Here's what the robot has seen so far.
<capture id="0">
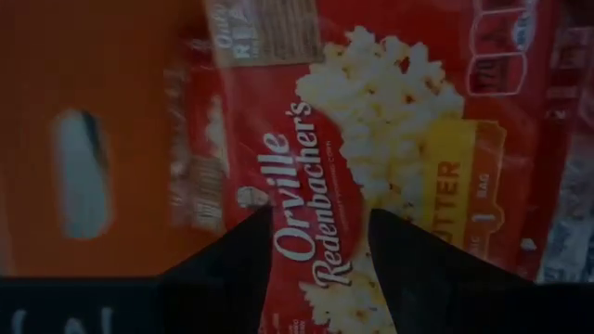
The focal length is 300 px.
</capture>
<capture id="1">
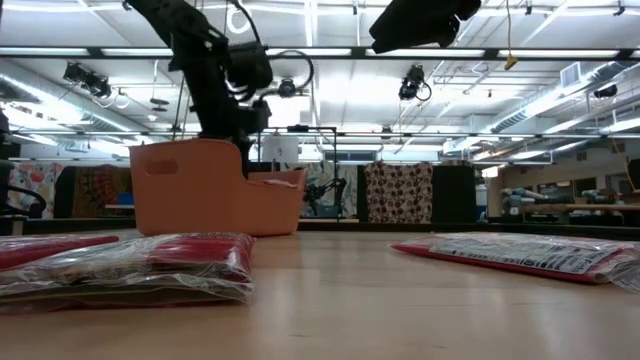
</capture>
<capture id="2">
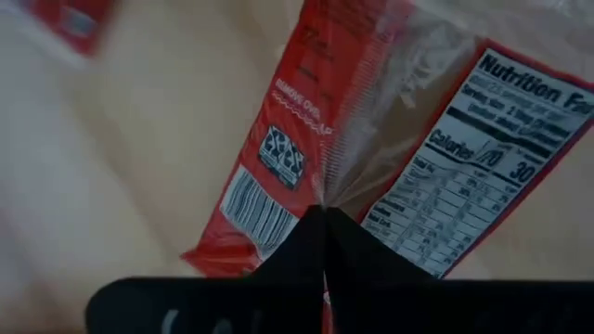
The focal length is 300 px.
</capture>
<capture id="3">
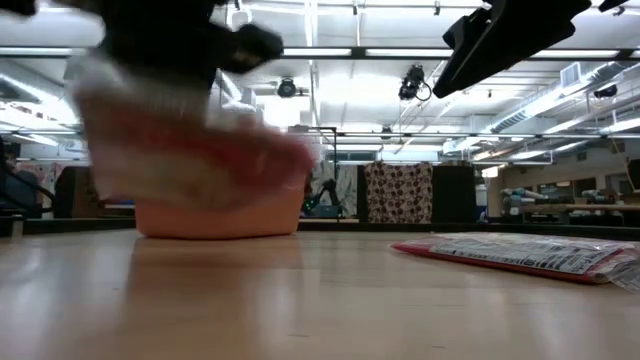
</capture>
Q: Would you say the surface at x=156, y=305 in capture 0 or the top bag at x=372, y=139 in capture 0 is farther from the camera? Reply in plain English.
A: the top bag at x=372, y=139 in capture 0
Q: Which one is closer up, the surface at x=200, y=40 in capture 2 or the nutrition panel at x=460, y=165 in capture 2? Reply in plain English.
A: The closer one is the nutrition panel at x=460, y=165 in capture 2.
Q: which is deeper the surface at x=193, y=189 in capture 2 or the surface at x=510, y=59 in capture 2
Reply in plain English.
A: The surface at x=193, y=189 in capture 2 is the more distant one.
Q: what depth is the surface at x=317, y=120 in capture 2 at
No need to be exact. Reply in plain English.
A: Around 0.14 m.
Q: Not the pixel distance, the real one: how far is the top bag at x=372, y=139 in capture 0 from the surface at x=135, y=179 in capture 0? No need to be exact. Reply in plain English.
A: Just about 0.12 m.
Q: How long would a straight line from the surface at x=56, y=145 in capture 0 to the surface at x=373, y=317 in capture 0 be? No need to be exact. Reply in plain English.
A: 0.15 m
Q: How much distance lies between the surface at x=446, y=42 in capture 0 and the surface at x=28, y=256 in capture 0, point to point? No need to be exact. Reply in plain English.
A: It comes to 0.18 m.
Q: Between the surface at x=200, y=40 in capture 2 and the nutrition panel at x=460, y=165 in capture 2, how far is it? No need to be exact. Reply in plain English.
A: Around 0.16 m.
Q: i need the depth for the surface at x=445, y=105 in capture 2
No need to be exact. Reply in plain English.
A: About 0.14 m.
